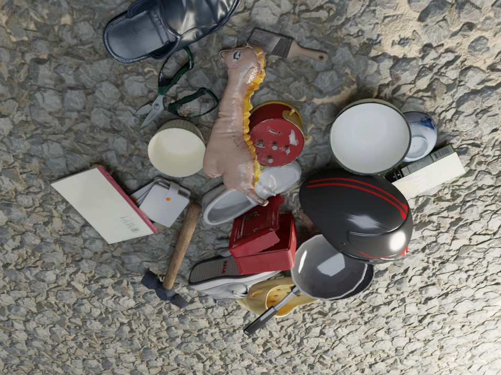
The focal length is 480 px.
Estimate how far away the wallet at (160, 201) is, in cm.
106.6
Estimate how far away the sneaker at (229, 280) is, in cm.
119.6
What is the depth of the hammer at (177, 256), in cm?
113.3
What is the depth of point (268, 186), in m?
1.000
